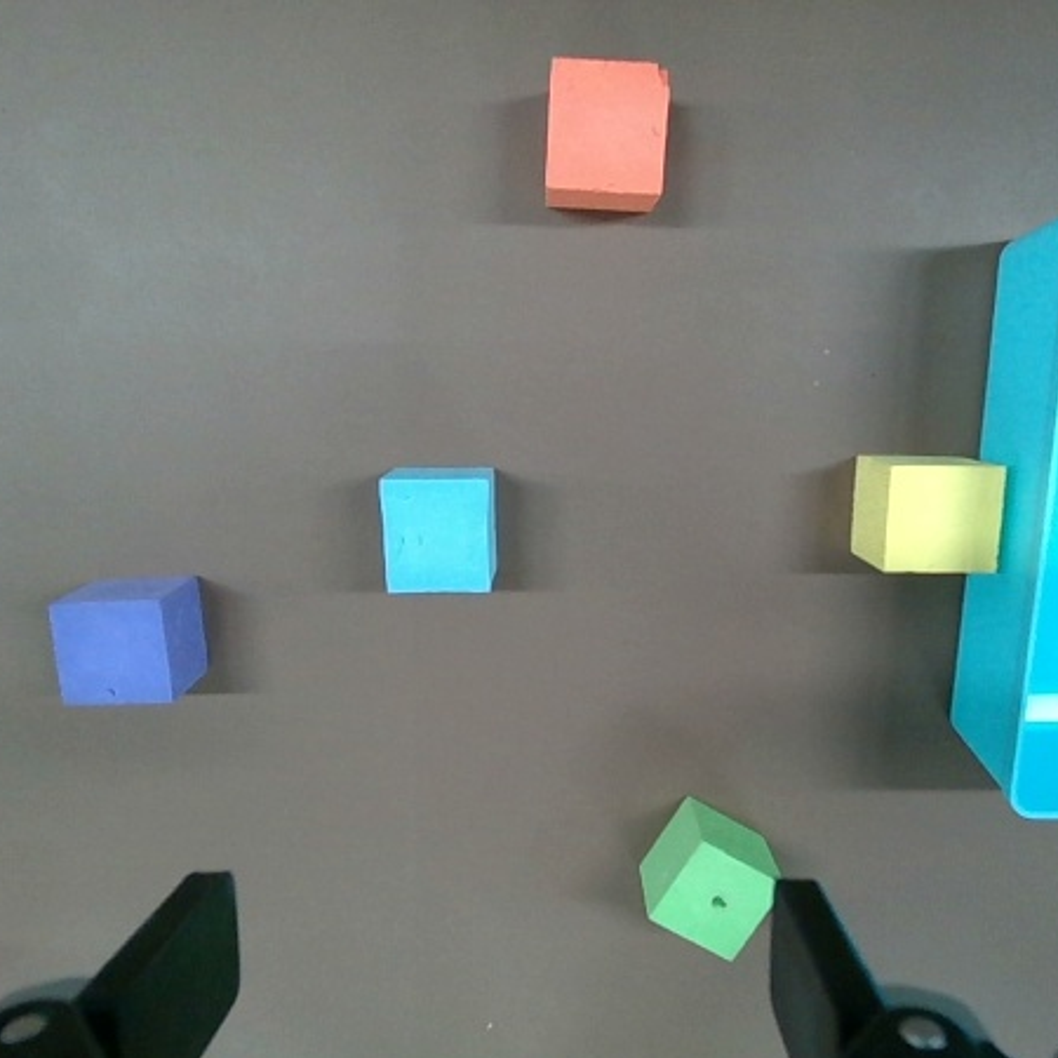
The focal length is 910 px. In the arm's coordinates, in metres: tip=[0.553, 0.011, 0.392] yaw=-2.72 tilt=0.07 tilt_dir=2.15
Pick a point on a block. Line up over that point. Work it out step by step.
Block: pixel (610, 106)
Going straight down, the gripper lands at: (540, 547)
Gap right in the picture ~ 0.040 m
Gap up in the picture ~ 0.231 m
Picture right, in the arm's axes = (cos(yaw), sin(yaw)) = (cos(-2.72), sin(-2.72)) = (-0.912, -0.409)
Picture up, in the arm's axes = (-sin(yaw), cos(yaw)) = (0.409, -0.912)
Move = gap right * picture right + gap up * picture up = 0.040 * (-0.912, -0.409) + 0.231 * (0.409, -0.912) = (0.058, -0.227) m
Target = tip + move = (0.553, 0.011) + (0.058, -0.227) = (0.611, -0.216) m
Length of the move = sqrt(0.058**2 + (-0.227)**2) = 0.234 m
Lined up already (within 0.02 m)? 0.234 >= 0.02, so no
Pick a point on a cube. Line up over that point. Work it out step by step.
Cube: pixel (130, 635)
Going straight down, the gripper lands at: (540, 547)
Gap right in the picture ~ -0.228 m
Gap up in the picture ~ -0.036 m
Picture right, in the arm's axes = (cos(yaw), sin(yaw)) = (cos(-2.72), sin(-2.72)) = (-0.912, -0.409)
Picture up, in the arm's axes = (-sin(yaw), cos(yaw)) = (0.409, -0.912)
Move = gap right * picture right + gap up * picture up = -0.228 * (-0.912, -0.409) + (-0.036) * (0.409, -0.912) = (0.193, 0.126) m
Target = tip + move = (0.553, 0.011) + (0.193, 0.126) = (0.746, 0.137) m
Length of the move = sqrt(0.193**2 + 0.126**2) = 0.230 m
Lined up already (within 0.02 m)? 0.230 >= 0.02, so no
